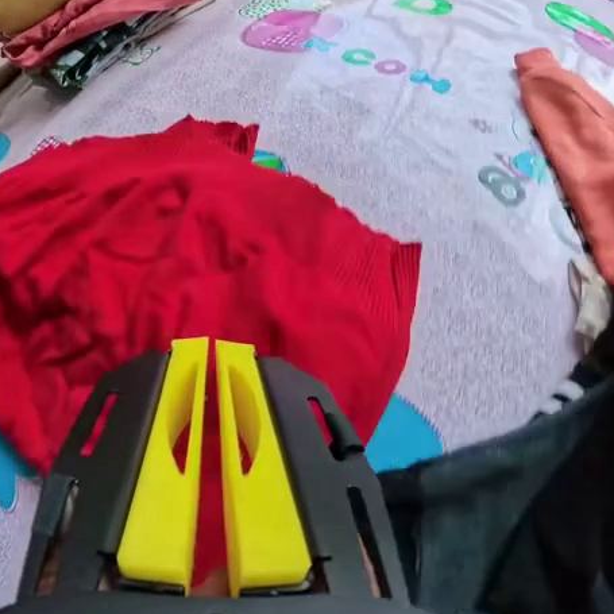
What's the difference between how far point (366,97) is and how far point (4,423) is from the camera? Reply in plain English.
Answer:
Point (366,97) is farther by 176 millimetres.
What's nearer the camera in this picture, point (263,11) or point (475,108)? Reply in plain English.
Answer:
Should be point (475,108).
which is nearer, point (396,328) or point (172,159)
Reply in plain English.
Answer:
It looks like point (396,328) is nearer.
